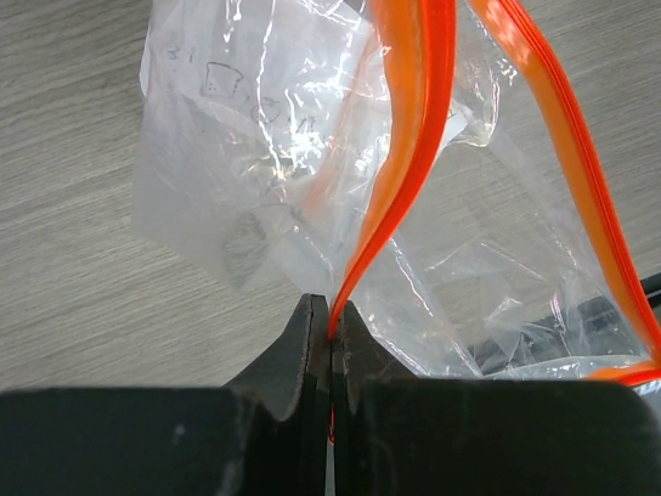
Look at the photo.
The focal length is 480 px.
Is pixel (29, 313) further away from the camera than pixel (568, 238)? Nope
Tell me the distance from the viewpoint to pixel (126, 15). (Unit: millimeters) 216 mm
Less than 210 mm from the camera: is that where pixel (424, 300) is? Nope
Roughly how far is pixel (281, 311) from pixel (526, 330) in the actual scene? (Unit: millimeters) 210 mm
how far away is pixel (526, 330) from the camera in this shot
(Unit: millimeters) 393 mm
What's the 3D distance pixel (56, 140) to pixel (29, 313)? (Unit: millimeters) 110 mm
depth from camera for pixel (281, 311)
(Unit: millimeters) 325 mm
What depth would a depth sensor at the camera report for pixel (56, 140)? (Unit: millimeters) 237 mm
